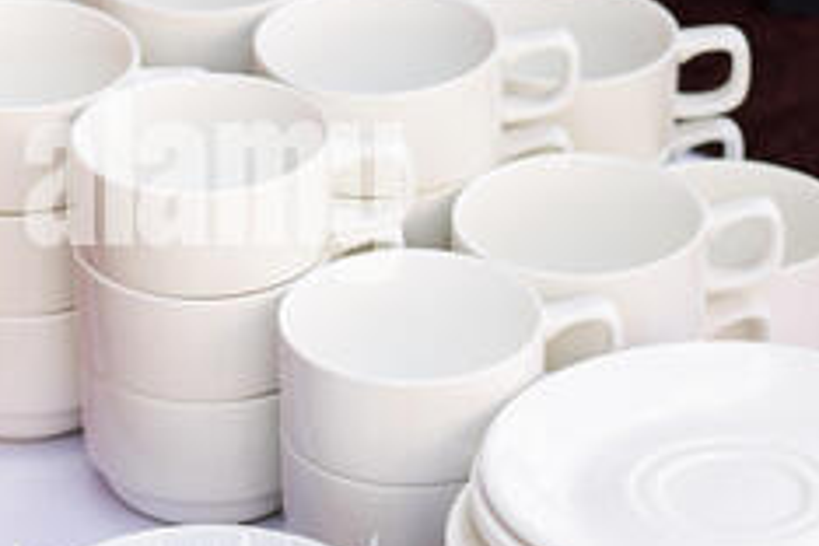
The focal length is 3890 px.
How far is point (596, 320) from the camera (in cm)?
118.2
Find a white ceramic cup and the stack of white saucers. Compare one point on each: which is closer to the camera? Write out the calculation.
White ceramic cup: pixel (222, 187), depth ≈ 120.2 cm
Stack of white saucers: pixel (712, 540), depth ≈ 108.9 cm
Comparison: 108.9 < 120.2
Closer to the camera: stack of white saucers
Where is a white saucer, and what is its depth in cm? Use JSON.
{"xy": [736, 474], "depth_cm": 112.4}
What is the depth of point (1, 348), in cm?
124.3
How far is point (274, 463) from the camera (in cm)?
120.3
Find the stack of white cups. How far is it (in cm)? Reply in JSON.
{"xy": [201, 278], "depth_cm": 117.2}
